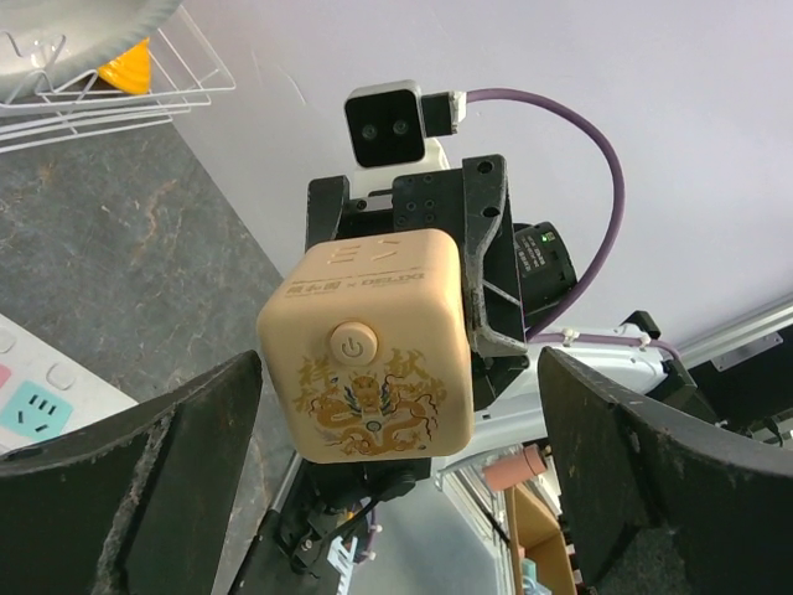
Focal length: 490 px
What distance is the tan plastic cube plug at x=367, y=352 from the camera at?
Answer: 12.8cm
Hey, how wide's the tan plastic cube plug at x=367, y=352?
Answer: 5.5cm
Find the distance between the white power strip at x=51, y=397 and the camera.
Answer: 31.0cm
